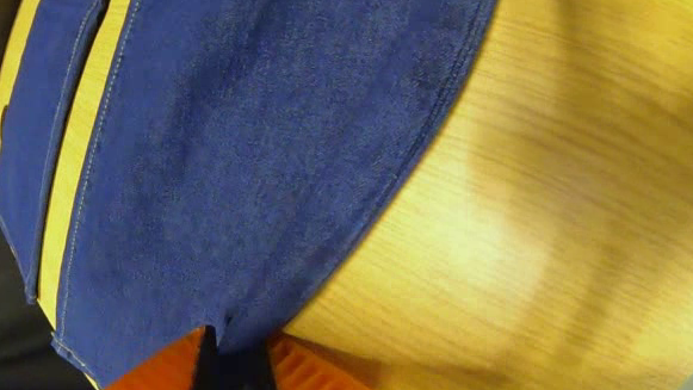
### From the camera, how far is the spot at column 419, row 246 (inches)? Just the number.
4.0

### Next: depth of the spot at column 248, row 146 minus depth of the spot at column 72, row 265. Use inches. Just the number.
-2.5

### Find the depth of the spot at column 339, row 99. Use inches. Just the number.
4.2

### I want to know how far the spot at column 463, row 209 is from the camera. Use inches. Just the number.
3.7

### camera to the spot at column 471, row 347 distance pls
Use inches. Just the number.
3.7

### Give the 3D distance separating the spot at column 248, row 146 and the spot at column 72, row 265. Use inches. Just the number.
6.4

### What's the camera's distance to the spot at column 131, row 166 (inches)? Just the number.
6.0

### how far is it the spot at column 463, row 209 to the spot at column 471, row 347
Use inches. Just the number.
1.7

